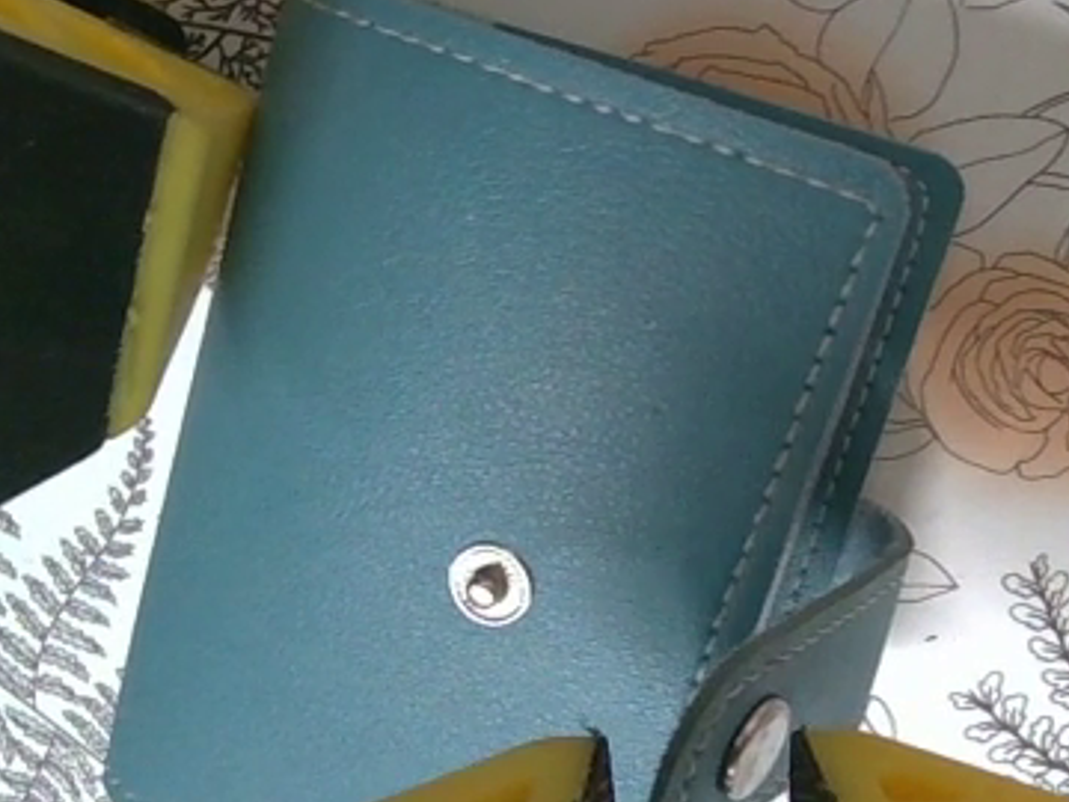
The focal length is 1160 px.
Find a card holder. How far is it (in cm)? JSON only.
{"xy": [565, 322], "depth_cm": 10.9}
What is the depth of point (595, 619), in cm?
11.3
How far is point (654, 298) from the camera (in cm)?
10.7
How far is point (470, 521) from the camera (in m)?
0.12
